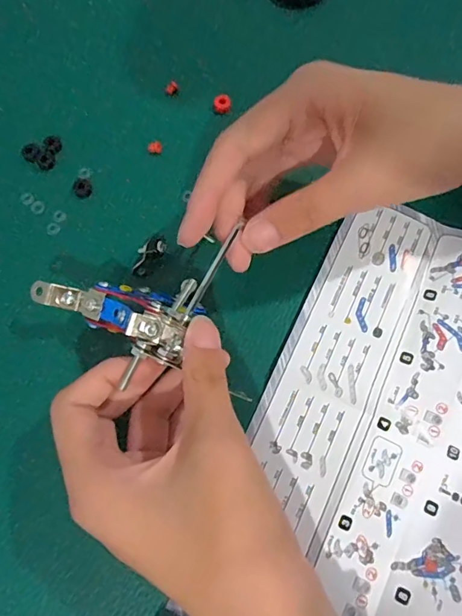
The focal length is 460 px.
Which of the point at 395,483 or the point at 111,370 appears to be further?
the point at 395,483

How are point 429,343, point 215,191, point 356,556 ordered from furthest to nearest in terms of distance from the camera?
point 429,343 > point 356,556 > point 215,191

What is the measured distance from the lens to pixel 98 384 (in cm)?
18.9

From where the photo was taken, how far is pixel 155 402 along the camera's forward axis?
206mm

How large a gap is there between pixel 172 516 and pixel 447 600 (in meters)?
0.136

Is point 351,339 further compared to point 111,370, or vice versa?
point 351,339

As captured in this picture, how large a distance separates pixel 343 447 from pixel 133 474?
4.05 inches

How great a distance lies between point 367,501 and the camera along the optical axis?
21.0 cm

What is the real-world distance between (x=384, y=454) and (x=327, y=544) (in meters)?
0.048

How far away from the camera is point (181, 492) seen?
0.153 metres

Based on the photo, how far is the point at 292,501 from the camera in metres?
0.212

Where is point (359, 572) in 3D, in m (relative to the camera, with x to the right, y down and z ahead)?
(0.057, 0.117, 0.202)

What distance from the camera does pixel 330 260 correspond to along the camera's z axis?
245 millimetres

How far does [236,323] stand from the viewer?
0.243 m

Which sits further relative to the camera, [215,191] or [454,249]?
[454,249]

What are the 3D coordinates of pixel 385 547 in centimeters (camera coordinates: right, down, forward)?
(7.0, 10.8, 20.7)

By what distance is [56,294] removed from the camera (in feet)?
0.705

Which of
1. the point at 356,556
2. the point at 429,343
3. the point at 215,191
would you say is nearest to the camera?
the point at 215,191

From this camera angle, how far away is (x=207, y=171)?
0.184m

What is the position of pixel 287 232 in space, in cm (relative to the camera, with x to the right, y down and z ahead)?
(2.4, -3.2, 19.5)

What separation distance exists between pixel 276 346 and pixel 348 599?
117mm

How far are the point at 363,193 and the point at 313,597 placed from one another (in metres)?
0.145

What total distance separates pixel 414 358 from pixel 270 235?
10.0cm
